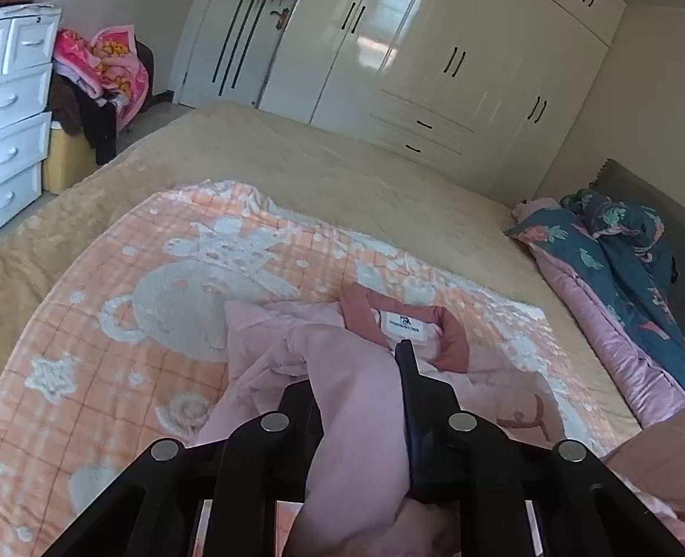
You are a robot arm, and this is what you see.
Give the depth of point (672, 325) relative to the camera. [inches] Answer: 32.2 in
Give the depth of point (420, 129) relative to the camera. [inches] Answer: 98.8 in
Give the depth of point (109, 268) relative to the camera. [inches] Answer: 17.7 in
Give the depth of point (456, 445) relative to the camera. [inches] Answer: 2.9 in
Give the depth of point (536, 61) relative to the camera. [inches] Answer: 83.5 in
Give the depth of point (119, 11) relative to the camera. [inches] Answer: 55.5 in
